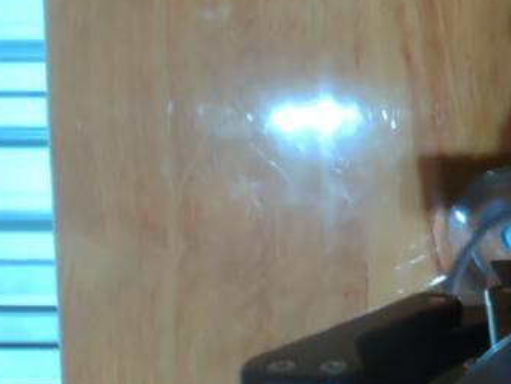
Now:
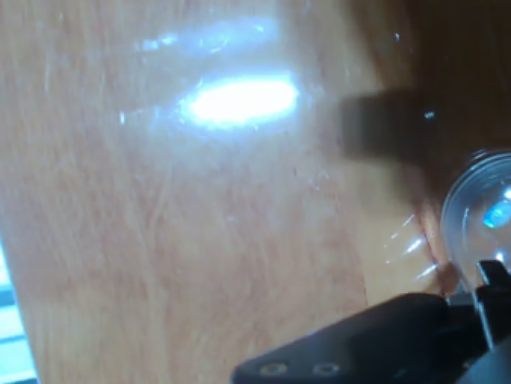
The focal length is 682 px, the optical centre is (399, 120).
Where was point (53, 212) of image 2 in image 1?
[100, 151]
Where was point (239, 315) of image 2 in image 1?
[246, 278]
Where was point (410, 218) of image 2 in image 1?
[420, 214]
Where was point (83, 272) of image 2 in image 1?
[116, 211]
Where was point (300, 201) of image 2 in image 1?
[319, 179]
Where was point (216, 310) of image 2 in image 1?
[226, 270]
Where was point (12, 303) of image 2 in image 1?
[49, 229]
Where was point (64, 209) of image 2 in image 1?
[110, 150]
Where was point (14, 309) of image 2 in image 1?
[50, 235]
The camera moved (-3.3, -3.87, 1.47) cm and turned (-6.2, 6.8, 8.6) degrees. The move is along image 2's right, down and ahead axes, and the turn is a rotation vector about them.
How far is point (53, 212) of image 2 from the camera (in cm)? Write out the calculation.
Same point in image 1: (100, 151)
Lens distortion: small
Without the rotation = (100, 151) rotated by (6.2, -6.8, -8.6) degrees = (2, 130)
Disparity in y = 130 - 212 = -82 px
Pixels from centre = 130 - 120 = 10 px
Depth = (focal length * move down - pixels from centre * move ahead) / disparity = (682 * (-3.87) - 10 * 1.47) / (-82) = (-2639.34 - 14.7) / (-82) = -2654.04 / (-82) = 32.4 cm
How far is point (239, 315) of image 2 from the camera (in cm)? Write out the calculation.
Same point in image 1: (246, 278)
Lens distortion: small
Without the rotation = (246, 278) rotated by (6.2, -6.8, -8.6) degrees = (183, 233)
Disparity in y = 233 - 315 = -82 px
Pixels from centre = 233 - 120 = 113 px
Depth = (focal length * move down - pixels from centre * move ahead) / disparity = (682 * (-3.87) - 113 * 1.47) / (-82) = (-2639.34 - 166.11) / (-82) = -2805.45 / (-82) = 34.2 cm
